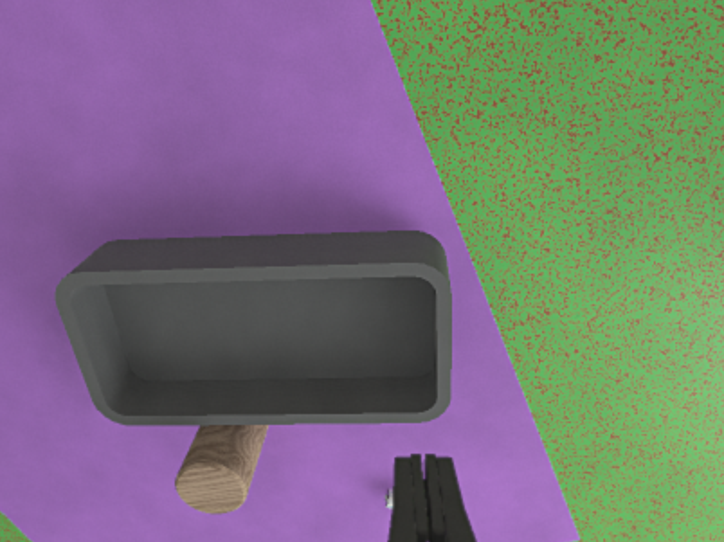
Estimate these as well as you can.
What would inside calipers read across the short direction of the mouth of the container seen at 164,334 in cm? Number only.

7.3

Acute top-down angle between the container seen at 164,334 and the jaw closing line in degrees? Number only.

3

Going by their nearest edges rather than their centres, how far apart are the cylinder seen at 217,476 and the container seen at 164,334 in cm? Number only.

0.6

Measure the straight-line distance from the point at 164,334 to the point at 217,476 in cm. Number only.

7.5

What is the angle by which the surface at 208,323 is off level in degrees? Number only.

0

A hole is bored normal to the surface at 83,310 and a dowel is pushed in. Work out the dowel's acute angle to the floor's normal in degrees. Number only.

89

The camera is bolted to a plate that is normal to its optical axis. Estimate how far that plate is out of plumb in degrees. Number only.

62

